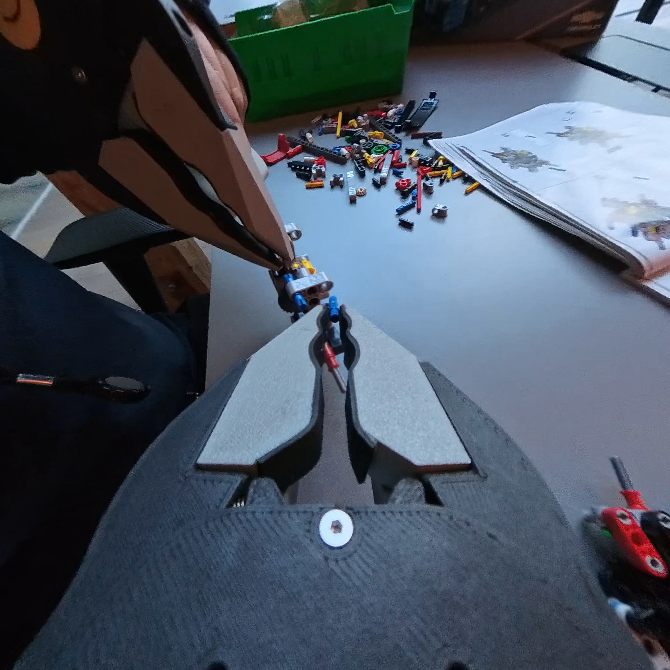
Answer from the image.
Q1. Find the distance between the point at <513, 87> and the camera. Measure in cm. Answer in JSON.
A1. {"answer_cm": 42.2}

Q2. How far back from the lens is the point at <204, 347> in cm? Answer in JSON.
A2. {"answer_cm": 35.7}

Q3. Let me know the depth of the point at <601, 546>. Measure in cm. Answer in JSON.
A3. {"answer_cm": 13.7}

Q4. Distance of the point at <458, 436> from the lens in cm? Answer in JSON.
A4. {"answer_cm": 7.1}

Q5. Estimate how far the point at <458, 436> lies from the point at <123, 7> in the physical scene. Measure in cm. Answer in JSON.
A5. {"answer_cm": 19.1}

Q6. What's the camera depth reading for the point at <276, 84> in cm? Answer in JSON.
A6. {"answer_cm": 43.9}

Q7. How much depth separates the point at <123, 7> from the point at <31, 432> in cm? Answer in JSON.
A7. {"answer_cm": 6.9}

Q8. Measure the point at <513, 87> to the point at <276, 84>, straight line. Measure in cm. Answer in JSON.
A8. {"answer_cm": 36.1}

